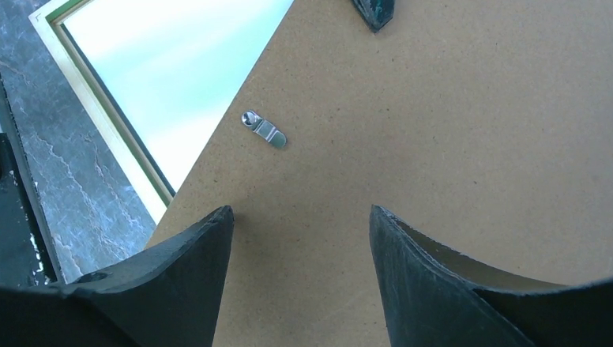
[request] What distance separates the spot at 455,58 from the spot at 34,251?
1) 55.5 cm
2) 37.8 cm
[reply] 2
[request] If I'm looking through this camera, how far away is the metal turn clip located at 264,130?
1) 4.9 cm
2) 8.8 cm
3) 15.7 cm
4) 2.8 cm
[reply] 3
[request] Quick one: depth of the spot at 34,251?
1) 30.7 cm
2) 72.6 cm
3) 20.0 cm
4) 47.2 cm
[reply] 1
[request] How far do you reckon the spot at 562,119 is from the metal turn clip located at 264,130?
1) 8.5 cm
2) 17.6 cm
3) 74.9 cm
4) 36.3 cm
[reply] 2
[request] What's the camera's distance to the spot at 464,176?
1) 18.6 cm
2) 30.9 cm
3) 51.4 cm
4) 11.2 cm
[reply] 1
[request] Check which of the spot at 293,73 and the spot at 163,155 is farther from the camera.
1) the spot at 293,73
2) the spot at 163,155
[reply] 2
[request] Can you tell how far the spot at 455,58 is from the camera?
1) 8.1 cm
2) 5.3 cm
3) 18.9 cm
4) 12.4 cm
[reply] 3
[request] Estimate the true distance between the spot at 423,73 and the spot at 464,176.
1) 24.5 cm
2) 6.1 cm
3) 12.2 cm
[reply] 2
